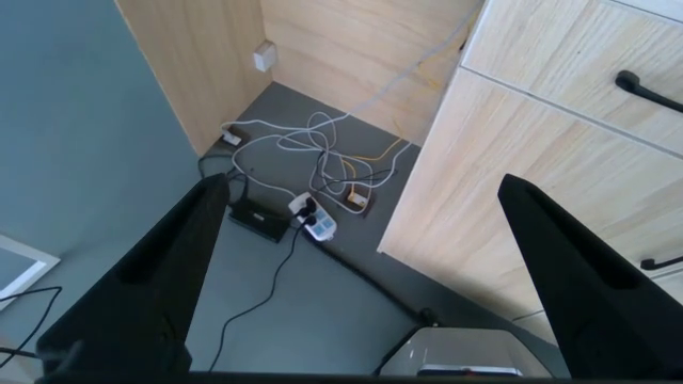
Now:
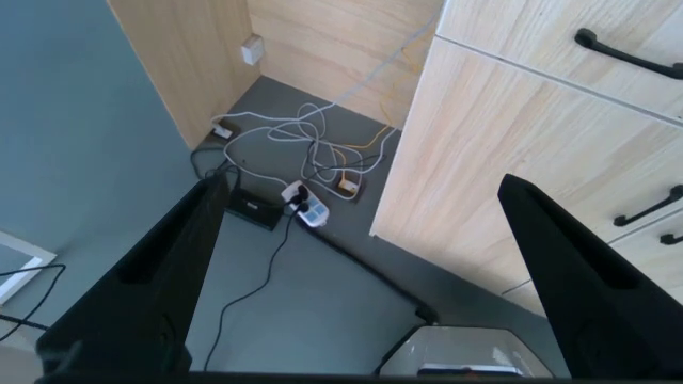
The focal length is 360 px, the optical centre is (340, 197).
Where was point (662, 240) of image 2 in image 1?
out of view
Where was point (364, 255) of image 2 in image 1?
[371, 272]
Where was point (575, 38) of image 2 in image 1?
[615, 81]
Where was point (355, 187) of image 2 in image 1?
[365, 201]
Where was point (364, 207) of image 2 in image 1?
[373, 222]
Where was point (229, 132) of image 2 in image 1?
[239, 139]
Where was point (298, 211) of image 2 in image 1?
[305, 224]
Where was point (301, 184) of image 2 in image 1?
[309, 196]
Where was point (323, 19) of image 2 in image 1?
[339, 29]
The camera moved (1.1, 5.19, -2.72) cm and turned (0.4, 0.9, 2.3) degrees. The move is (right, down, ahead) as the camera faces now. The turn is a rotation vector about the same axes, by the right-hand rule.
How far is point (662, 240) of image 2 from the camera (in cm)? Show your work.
In image 1: out of view, so can't triangulate
Depth ~ 61.7 cm
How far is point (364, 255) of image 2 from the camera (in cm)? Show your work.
In image 1: (371, 272)
Lens distortion: small
Corrected for the turn = (371, 272) rotated by (-0.4, -0.9, -2.3) degrees = (368, 273)
Disparity in y = 273 - 255 = 18 px
Pixels from centre = 273 - 197 = 76 px
Depth = (focal length * move down - pixels from centre * move ahead) / disparity = (360 * 5.19 - 76 * (-2.72)) / 18 = (1868.4 - (-206.72)) / 18 = 2075.12 / 18 = 115.3 cm
